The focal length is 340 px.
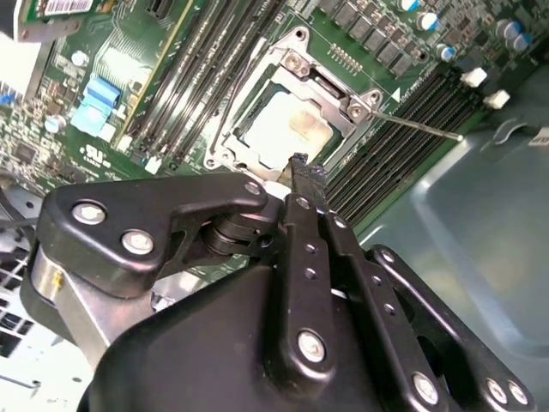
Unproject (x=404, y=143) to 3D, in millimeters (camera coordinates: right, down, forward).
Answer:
(83, -38, 214)

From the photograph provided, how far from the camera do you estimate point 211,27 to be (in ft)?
0.586

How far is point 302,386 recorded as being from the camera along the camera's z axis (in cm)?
5.7

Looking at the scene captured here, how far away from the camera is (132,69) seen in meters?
0.193

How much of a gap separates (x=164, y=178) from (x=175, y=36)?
3.82 inches

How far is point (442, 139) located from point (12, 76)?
252 millimetres

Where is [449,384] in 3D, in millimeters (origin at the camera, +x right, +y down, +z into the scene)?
(46, 47, 87)

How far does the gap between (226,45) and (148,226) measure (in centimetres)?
14.2

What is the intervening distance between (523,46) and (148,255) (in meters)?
0.212

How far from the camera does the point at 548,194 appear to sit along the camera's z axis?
153 millimetres

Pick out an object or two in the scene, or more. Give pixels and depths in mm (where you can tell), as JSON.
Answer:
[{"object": "thin metal locking lever", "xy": [421, 128]}, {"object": "silvery cpu cover", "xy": [249, 99], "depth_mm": 199}]

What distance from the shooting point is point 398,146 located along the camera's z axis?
212mm

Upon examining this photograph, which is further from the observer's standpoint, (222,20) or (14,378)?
(14,378)

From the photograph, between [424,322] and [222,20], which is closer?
[424,322]

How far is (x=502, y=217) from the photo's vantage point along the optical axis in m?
0.167

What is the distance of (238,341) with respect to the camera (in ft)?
0.210

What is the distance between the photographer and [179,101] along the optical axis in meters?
0.198

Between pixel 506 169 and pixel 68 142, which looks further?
pixel 68 142
